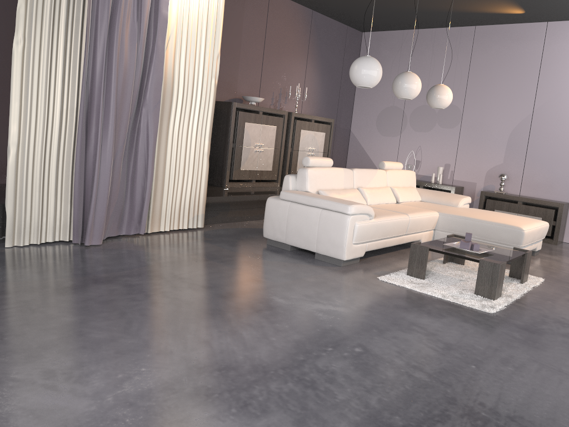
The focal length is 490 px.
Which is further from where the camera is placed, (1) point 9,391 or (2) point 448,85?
(2) point 448,85

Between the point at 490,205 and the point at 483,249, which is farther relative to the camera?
the point at 490,205

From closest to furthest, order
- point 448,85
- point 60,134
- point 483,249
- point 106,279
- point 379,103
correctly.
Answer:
1. point 106,279
2. point 60,134
3. point 483,249
4. point 448,85
5. point 379,103

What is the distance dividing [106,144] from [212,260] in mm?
1227

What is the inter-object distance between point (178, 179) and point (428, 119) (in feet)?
15.8

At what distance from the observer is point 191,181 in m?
4.82

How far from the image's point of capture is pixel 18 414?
5.45ft

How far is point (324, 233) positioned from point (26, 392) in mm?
2722

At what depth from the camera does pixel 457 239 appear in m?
4.47

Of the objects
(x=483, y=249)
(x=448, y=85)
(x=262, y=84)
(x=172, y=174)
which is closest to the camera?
(x=483, y=249)

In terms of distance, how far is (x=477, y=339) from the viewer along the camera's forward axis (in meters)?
2.80

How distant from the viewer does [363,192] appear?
5238 millimetres

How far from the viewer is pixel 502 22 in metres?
7.14

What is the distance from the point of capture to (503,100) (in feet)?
23.8

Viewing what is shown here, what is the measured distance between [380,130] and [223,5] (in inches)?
176

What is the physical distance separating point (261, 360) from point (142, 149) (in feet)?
8.20

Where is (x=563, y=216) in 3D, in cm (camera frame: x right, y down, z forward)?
(366, 35, 646)

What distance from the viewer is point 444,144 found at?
783cm

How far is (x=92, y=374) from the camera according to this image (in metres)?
1.97

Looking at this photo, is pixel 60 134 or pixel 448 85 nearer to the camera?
pixel 60 134

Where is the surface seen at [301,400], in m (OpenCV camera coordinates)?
(0.07, 0.84, 1.95)

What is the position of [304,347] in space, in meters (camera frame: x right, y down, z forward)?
(0.10, 0.79, 2.44)

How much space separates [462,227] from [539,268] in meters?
0.82
